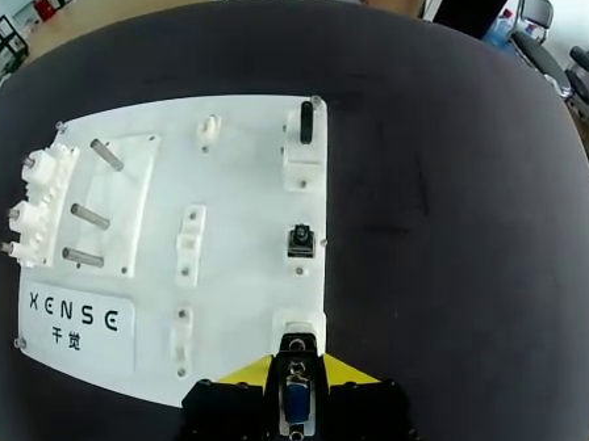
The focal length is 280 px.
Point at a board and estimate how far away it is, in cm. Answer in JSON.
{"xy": [247, 214], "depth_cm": 19.0}
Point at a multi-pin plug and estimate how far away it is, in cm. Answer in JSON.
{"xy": [295, 397], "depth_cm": 8.9}
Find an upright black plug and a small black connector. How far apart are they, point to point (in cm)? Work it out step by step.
Upright black plug: at (308, 124), depth ~ 16.0 cm
Small black connector: at (300, 239), depth ~ 16.8 cm
Difference in the image plane ~ 7.3 cm
Depth difference = 16.8 - 16.0 = 0.8 cm
Total distance = sqrt(difference in the image plane**2 + depth difference**2) = sqrt(7.3**2 + 0.8**2) = 7.3 cm
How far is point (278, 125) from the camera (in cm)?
20.4
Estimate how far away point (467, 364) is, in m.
0.192
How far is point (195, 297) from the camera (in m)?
0.179
